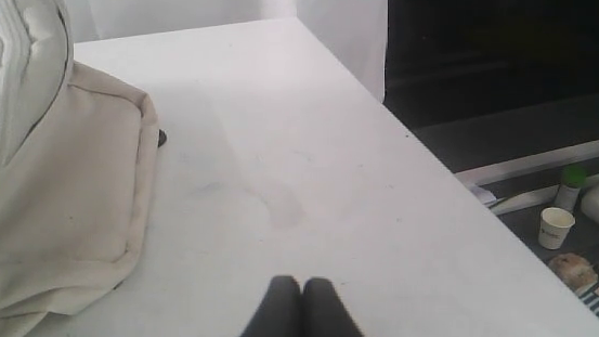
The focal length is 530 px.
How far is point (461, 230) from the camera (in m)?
0.374
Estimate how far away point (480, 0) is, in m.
2.132
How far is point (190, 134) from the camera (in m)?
0.485
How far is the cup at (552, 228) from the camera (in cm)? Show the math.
Real size ≈ 9.9 cm
Opposite edges: (543, 246), (562, 210)
Size in the image = √((562 − 543)² + (246 − 210)²) = 41 px
Depth = focal length × real size / size in the image = 530 × 9.9 / 41 = 128.0 cm
